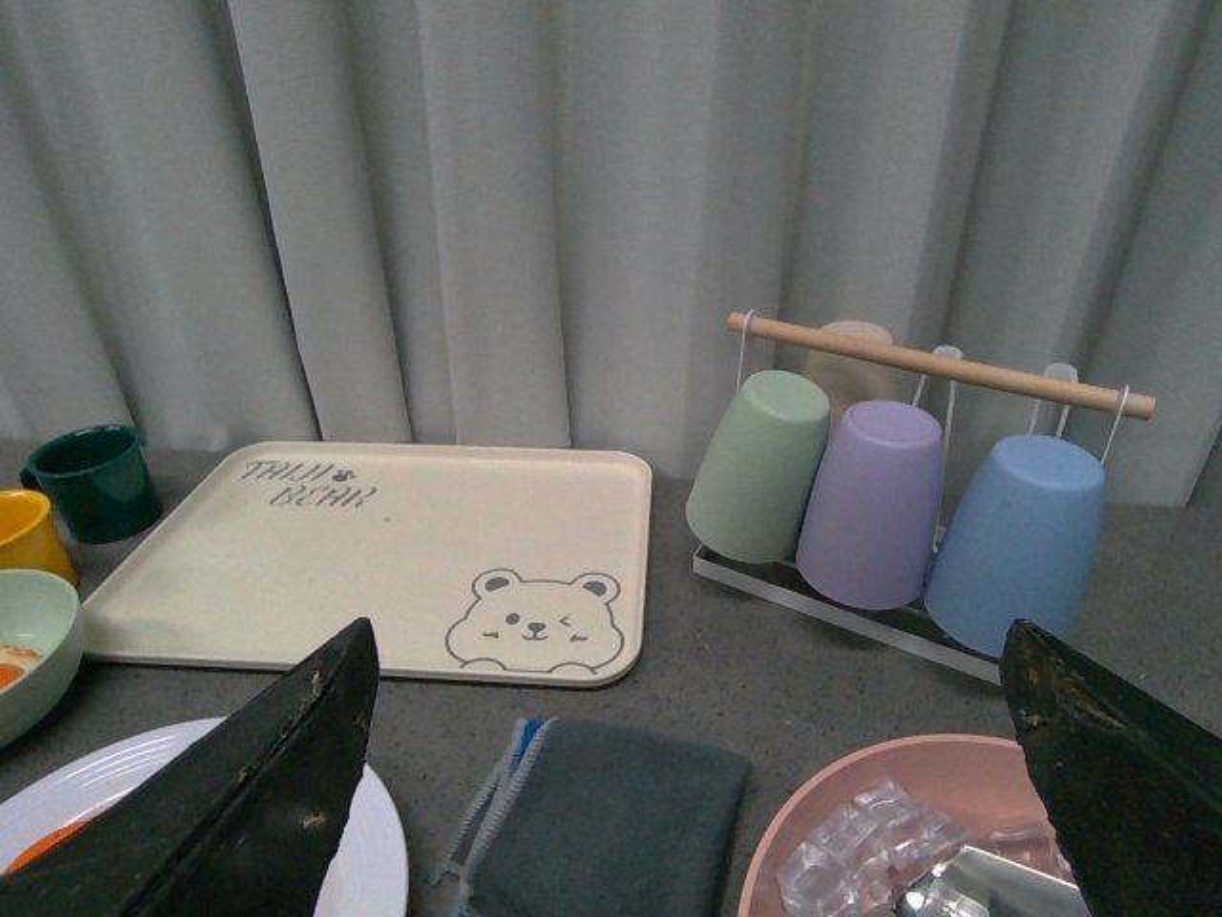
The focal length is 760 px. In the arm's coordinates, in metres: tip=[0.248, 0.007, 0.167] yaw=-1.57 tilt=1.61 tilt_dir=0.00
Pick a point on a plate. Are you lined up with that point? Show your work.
Plate: pixel (367, 877)
Going straight down, the gripper lands: below the picture
Error right in the picture ≈ -0.128 m
Error up in the picture ≈ 0.141 m
Picture right, in the arm's axes = (cos(yaw), sin(yaw)) = (cos(-1.57), sin(-1.57)) = (0.001, -1.000)
Picture up, in the arm's axes = (-sin(yaw), cos(yaw)) = (1.000, 0.001)
Move = error right × picture right + error up × picture up = -0.128 × (0.001, -1.000) + 0.141 × (1.000, 0.001) = (0.141, 0.128) m
New position = tip + move = (0.248, 0.007) + (0.141, 0.128) = (0.389, 0.135) m
Length of the move = √(0.141² + 0.128²) = 0.190 m
Lined up (within 0.02 m)? 0.190 ≥ 0.02, so no
